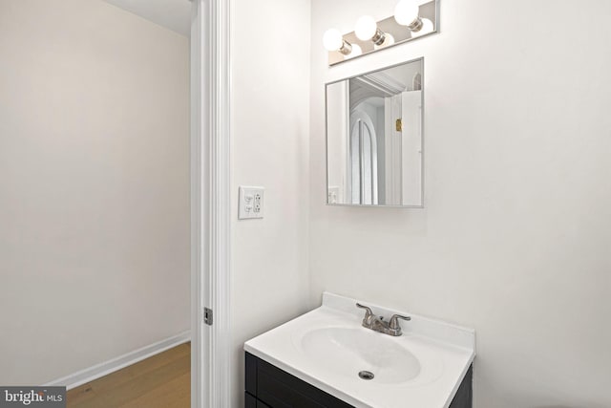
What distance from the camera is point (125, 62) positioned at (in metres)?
2.22

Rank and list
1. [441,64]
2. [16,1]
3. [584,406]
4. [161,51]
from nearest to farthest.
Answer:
1. [584,406]
2. [441,64]
3. [16,1]
4. [161,51]

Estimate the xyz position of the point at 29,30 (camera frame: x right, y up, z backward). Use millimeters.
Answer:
(-1618, 1017, -1811)

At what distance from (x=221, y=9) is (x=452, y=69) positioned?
0.84m

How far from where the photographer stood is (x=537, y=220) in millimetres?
921

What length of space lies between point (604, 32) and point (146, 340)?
300cm

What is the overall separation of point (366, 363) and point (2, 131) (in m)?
2.24

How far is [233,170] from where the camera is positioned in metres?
1.13

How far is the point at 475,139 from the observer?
1.02 metres

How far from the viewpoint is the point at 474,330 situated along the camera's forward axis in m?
1.04

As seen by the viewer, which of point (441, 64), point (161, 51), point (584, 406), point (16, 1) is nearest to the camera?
point (584, 406)

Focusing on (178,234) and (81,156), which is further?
(178,234)

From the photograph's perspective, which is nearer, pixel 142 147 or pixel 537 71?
pixel 537 71

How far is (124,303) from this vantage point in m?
2.28

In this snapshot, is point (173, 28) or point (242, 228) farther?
point (173, 28)

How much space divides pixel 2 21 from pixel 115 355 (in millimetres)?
2201

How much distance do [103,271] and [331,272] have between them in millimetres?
1704

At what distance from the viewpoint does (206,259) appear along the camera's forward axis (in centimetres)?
110

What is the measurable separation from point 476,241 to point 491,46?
63 centimetres

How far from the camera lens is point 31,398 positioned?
5.77 ft

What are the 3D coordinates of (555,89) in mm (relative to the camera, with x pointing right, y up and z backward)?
(720, 330, -892)

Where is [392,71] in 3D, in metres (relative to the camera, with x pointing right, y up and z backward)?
(0.33, 0.50, -1.17)

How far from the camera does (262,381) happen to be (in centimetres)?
104
